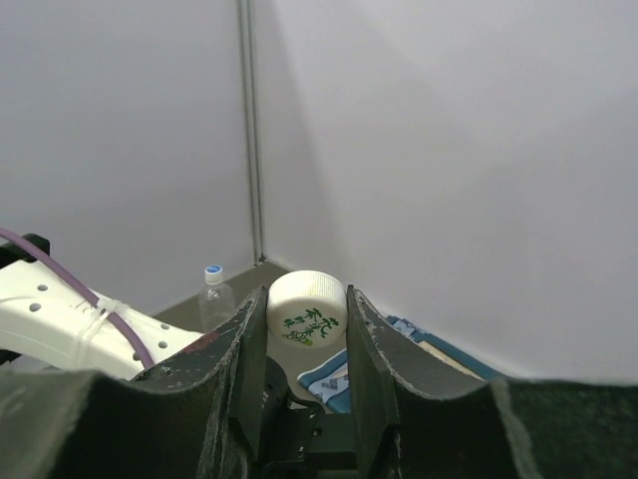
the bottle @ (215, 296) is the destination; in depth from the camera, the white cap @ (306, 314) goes farther
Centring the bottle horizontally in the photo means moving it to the right.
